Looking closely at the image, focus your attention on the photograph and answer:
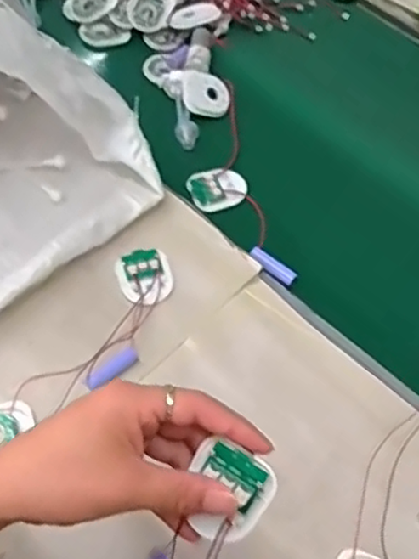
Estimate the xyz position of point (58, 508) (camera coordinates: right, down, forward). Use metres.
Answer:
(-0.078, 0.119, 0.326)

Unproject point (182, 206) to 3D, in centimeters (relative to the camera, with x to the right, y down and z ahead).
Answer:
(-2.7, -6.8, 65.0)

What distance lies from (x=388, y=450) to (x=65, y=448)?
292mm

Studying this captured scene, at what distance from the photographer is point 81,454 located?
325 millimetres

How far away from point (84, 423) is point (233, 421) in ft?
0.261

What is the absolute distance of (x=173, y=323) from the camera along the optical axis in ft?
1.950

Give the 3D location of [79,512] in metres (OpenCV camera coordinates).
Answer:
(-0.068, 0.122, 0.328)

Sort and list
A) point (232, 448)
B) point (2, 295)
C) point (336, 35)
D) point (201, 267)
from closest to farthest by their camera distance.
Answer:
point (232, 448)
point (2, 295)
point (201, 267)
point (336, 35)

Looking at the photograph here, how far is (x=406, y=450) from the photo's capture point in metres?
0.519

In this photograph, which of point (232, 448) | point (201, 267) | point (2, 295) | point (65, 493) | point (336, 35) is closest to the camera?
point (65, 493)

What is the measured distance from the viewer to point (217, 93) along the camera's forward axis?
0.773 metres

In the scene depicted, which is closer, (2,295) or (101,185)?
(2,295)

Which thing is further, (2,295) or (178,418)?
(2,295)

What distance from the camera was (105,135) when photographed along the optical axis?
2.098ft

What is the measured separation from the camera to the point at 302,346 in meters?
0.592

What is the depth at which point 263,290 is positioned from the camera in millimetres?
615

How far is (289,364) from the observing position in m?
0.591

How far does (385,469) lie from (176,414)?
0.238 metres

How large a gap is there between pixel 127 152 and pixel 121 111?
0.037m

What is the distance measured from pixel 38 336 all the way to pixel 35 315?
0.021m

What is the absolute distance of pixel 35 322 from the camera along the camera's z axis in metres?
0.610

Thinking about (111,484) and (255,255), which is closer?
(111,484)

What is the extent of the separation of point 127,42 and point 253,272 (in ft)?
1.263
